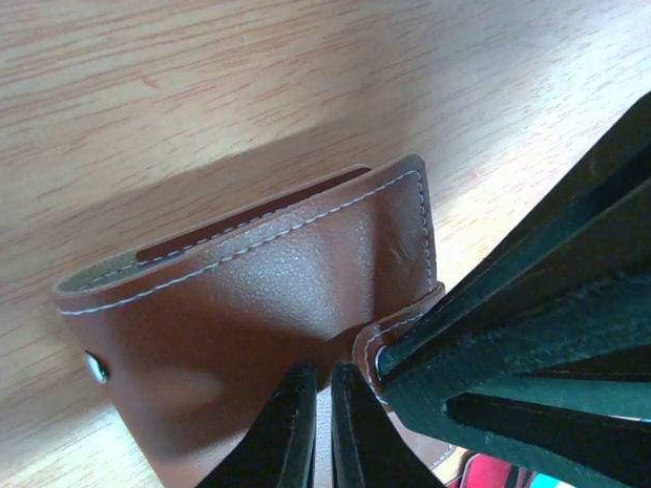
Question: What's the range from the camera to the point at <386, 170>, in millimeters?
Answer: 90 millimeters.

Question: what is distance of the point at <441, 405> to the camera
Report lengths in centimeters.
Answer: 8.5 centimeters.

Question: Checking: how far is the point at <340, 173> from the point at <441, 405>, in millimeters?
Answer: 55 millimeters.

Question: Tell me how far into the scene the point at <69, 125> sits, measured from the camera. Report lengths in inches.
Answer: 2.7 inches.

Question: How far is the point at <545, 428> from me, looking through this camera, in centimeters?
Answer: 7.8 centimeters.

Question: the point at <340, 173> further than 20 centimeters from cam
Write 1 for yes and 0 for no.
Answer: 0

